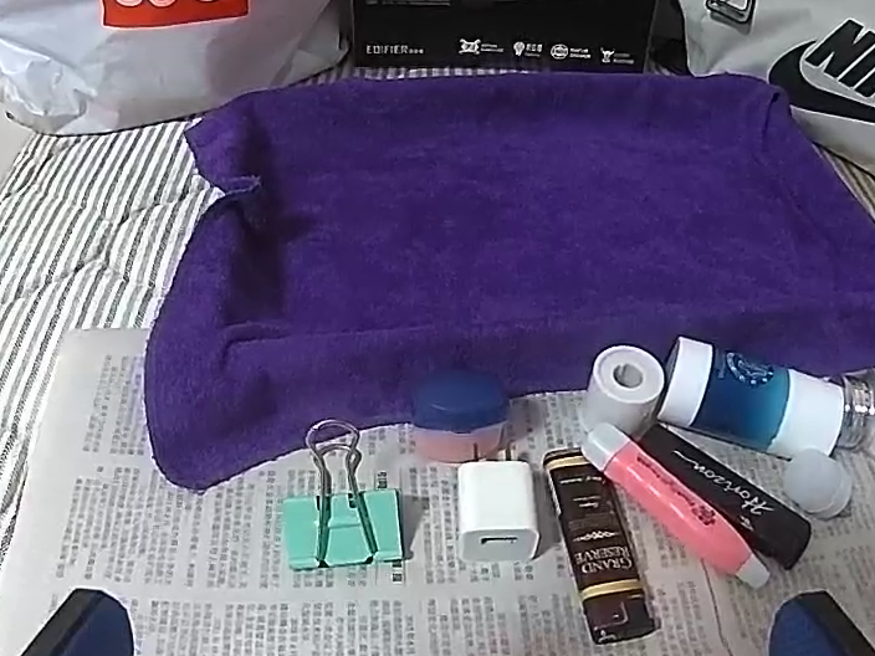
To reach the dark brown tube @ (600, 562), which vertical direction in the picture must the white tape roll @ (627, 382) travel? down
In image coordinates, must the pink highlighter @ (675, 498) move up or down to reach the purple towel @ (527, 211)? up
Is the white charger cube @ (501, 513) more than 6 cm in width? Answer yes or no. no
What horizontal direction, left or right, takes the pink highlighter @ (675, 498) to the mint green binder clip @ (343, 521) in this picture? left
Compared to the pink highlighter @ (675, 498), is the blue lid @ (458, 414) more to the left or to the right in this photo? left
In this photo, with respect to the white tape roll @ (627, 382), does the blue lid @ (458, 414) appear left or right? left
